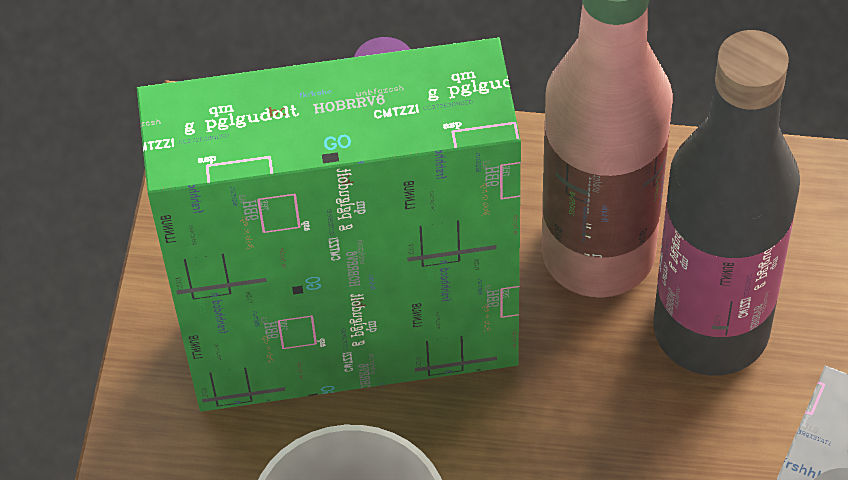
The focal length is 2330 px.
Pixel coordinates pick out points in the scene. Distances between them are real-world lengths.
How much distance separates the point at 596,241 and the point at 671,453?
0.112 metres

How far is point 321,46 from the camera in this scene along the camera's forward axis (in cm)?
239.3

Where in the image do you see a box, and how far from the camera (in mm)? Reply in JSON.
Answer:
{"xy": [339, 221], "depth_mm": 1043}

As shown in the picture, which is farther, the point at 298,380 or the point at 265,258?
the point at 298,380

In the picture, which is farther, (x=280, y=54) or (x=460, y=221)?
(x=280, y=54)

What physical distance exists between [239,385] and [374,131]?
7.87 inches

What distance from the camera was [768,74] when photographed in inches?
39.07

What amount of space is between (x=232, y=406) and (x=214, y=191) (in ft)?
0.649

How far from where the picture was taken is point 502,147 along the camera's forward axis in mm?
1012

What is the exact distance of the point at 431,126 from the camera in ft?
3.328

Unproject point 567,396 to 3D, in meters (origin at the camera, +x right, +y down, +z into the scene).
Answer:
(0.072, 0.079, 1.174)

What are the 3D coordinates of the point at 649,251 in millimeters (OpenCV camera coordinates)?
(115, 6, 1189)

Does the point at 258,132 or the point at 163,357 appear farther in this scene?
the point at 163,357

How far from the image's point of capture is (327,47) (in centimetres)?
239.2

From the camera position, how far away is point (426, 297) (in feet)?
3.647

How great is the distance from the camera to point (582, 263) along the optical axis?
3.866ft

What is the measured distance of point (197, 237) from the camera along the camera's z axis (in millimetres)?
1037

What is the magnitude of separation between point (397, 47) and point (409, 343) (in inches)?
5.76
